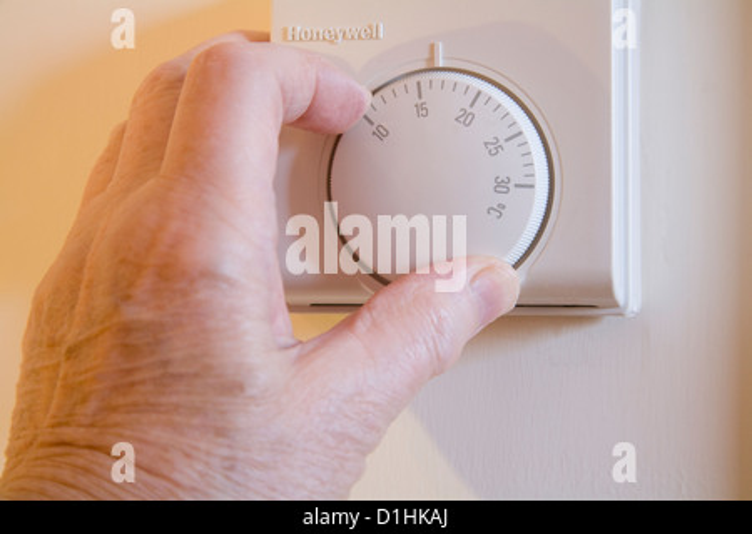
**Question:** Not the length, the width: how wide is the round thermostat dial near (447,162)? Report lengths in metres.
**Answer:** 0.051 meters.

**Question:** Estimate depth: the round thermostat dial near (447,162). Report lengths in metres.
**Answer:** 0.251 meters.

